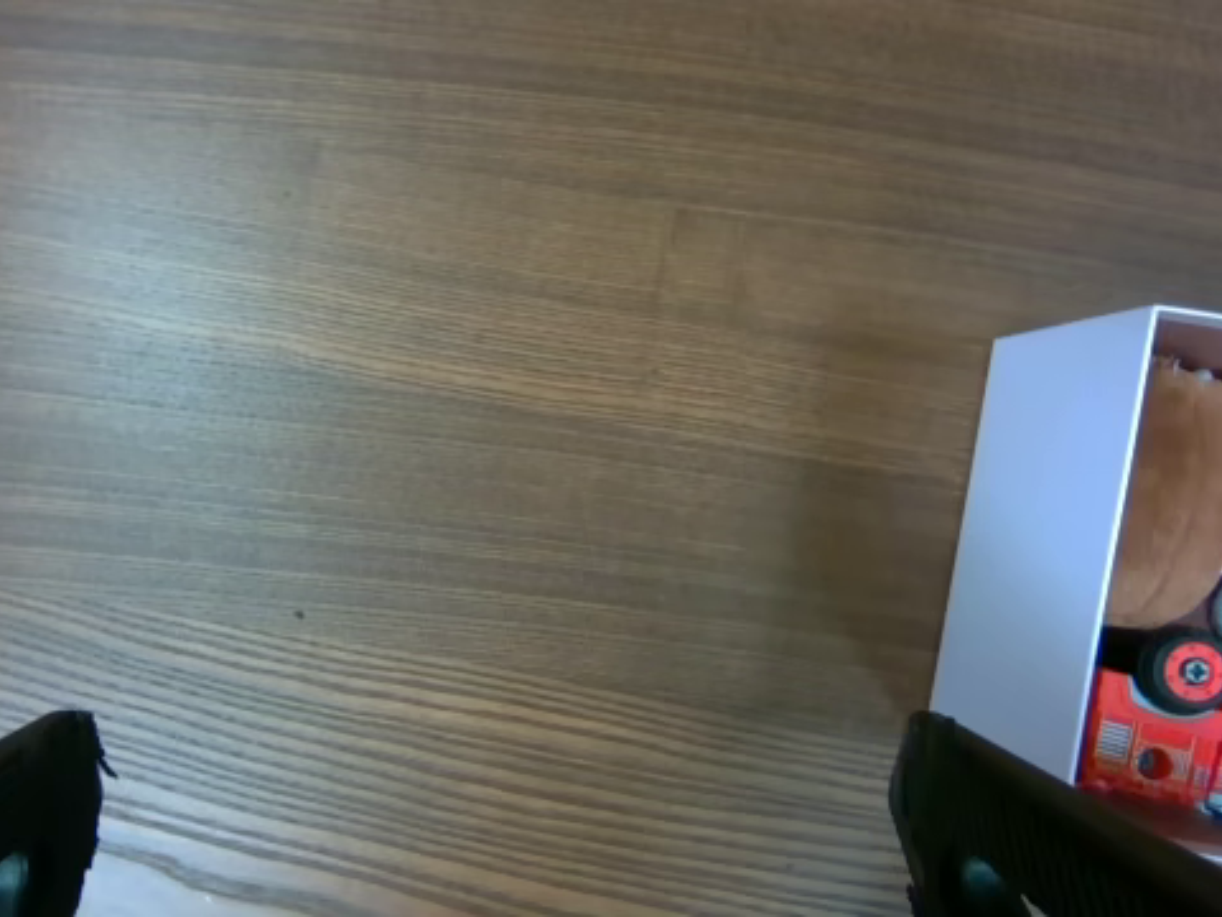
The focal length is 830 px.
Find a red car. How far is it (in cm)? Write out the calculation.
Pixel: (1200, 737)
Opposite edges: (1188, 804), (1220, 641)
Size in the image = √((1220 − 1188)² + (804 − 641)²) = 166 px
Real size ≈ 6.7 cm
Distance = focal length × real size ÷ size in the image = 830 × 6.7 ÷ 166 = 33.5 cm
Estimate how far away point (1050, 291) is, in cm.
37.9
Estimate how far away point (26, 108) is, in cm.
37.2
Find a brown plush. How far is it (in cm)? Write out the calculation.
Pixel: (1190, 480)
Opposite edges: (1166, 623), (1209, 379)
Size in the image = √((1209 − 1166)² + (623 − 379)²) = 248 px
Real size ≈ 9.3 cm
Distance = focal length × real size ÷ size in the image = 830 × 9.3 ÷ 248 = 31.1 cm
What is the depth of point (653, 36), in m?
0.376
